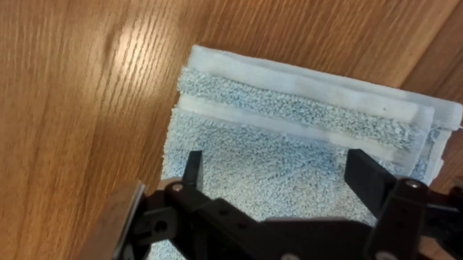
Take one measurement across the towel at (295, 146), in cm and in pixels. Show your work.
Real size ≈ 18.6 cm
Edges: (171, 120), (434, 177)
Apparent size = √((434 - 171)² + (177 - 120)²) = 269 px
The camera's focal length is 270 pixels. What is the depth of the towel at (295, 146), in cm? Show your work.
Depth = focal length × real size / apparent size = 270 × 18.6 / 269 = 18.7 cm
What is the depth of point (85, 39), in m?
0.17
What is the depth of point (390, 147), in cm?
17.5
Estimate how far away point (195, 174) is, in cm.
13.0
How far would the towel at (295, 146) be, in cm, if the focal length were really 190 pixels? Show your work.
Depth = focal length × real size / apparent size = 190 × 18.6 / 269 = 13.1 cm
